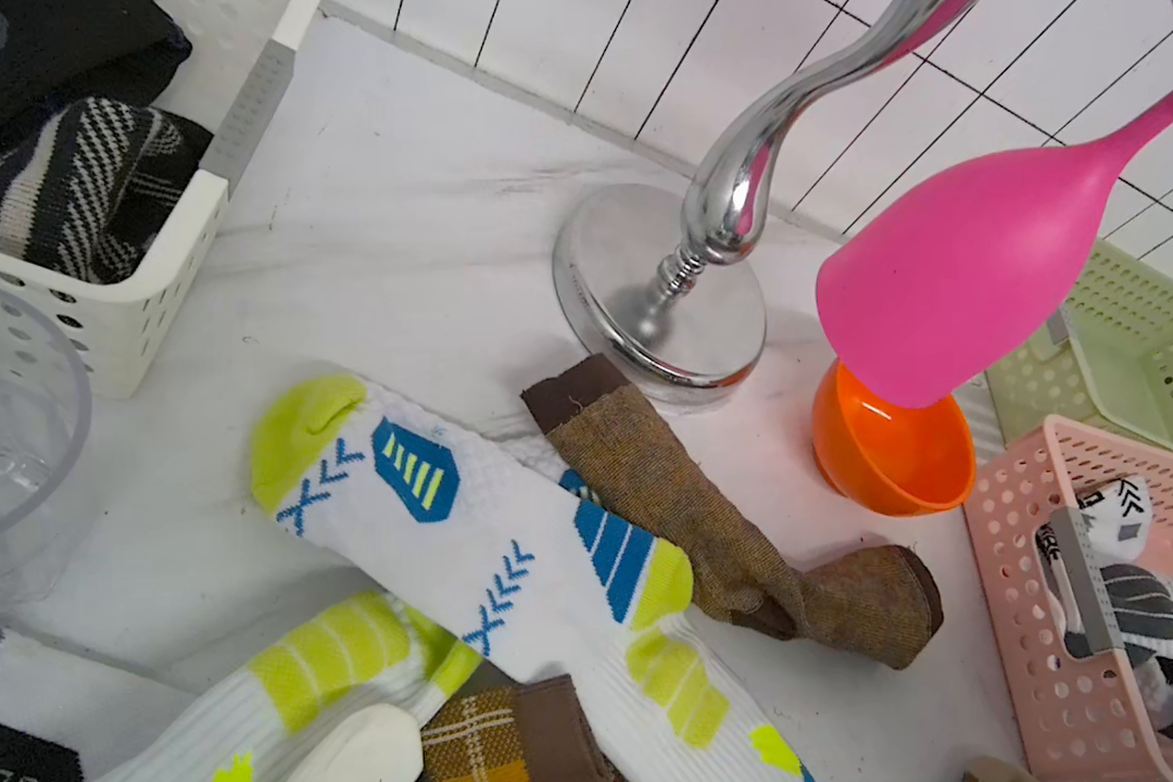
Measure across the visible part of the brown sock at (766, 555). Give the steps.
Real size: about 25.4 cm
Opposite edges: (524, 401), (916, 651)
Apparent size = sqrt((916 - 524)^2 + (651 - 401)^2) = 465 px
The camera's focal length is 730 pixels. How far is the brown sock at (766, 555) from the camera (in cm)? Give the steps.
Depth = focal length * real size / apparent size = 730 * 25.4 / 465 = 39.9 cm
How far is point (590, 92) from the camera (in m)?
0.550
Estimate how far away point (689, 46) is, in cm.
52.0
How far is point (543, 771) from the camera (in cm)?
29.0
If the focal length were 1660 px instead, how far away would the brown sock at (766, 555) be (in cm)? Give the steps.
Depth = focal length * real size / apparent size = 1660 * 25.4 / 465 = 90.7 cm
